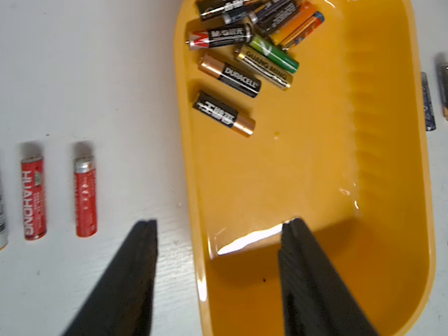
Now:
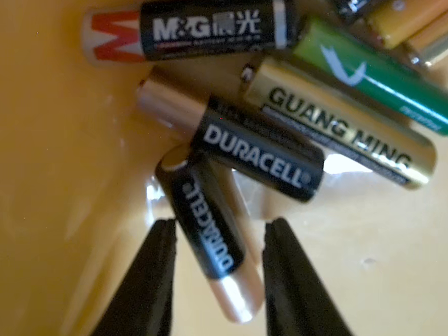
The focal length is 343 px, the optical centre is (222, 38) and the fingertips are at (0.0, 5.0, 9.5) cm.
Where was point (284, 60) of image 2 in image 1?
[248, 46]
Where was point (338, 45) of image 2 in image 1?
[262, 42]
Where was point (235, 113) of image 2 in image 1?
[233, 65]
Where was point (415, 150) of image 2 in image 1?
[286, 76]
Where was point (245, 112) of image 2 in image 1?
[236, 65]
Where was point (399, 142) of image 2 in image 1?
[281, 74]
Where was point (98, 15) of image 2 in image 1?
[194, 31]
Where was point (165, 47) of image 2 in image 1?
[215, 39]
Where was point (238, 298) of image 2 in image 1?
[244, 128]
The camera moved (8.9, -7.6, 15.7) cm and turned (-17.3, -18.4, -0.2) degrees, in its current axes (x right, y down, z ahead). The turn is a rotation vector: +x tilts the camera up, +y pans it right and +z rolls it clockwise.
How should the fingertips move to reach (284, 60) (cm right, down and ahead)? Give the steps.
In image 1: (248, 46)
Lens distortion: small
Without the rotation = (248, 46) rotated by (17.3, 18.4, 0.2) degrees = (371, -65)
Shift in y = -65 - 60 = -125 px
Pixels from centre = -65 - 38 = -103 px
Depth = (focal length × move down - pixels from centre × move ahead) / shift = (343 × (-7.6) - (-103) × 15.7) / (-125) = (-2606.8 - (-1617.1)) / (-125) = -989.7 / (-125) = 7.9 cm
Right of the camera = (x - centre x) × depth / focal length = (284 - 222) × 7.9 / 343 = 1.4 cm
Down from the camera = (y - centre y) × depth / focal length = (60 - 38) × 7.9 / 343 = 0.5 cm
Offset = (right, down, depth) - fingertips = (1.4, 0.5, 7.9) - (0.0, 5.0, 9.5) = (1.4, -4.5, -1.6) cm
Between the fingers? no
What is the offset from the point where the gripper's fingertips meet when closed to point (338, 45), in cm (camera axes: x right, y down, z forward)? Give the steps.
In image 1: (262, 42)
Lens distortion: small
Without the rotation = (262, 42) rotated by (17.3, 18.4, 0.2) degrees = (388, -70)
Shift in y = -70 - 45 = -115 px
Pixels from centre = -70 - 38 = -108 px
Depth = (focal length × move down - pixels from centre × move ahead) / shift = (343 × (-7.6) - (-108) × 15.7) / (-115) = (-2606.8 - (-1695.6)) / (-115) = -911.2 / (-115) = 7.9 cm
Right of the camera = (x - centre x) × depth / focal length = (338 - 222) × 7.9 / 343 = 2.7 cm
Down from the camera = (y - centre y) × depth / focal length = (45 - 38) × 7.9 / 343 = 0.2 cm
Offset = (right, down, depth) - fingertips = (2.7, 0.2, 7.9) - (0.0, 5.0, 9.5) = (2.7, -4.8, -1.6) cm
Between the fingers? no
